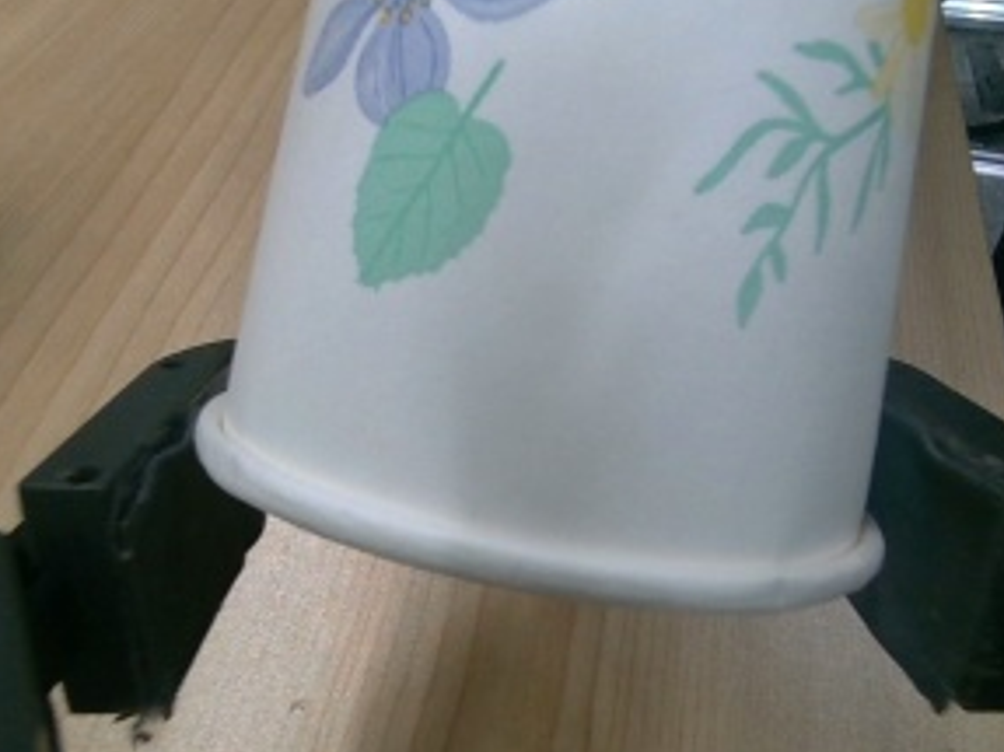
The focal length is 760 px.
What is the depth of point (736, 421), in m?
0.06
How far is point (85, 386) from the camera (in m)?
0.17
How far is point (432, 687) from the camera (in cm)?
13.5
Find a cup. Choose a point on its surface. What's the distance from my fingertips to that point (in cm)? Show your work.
Where the fingertips would meet: at (547, 412), depth ≈ 11.2 cm
Cup: at (578, 295), depth ≈ 6.1 cm
Ahead = object depth − fingertip depth = 6.1 − 11.2 = -5.1 cm
Right of the fingertips ≈ -0.2 cm
Down from the fingertips ≈ -1.0 cm
Total distance = √(ahead² + right² + down²) = √((-5.1)² + (-0.2)² + (-1.0)²) = 5.2 cm
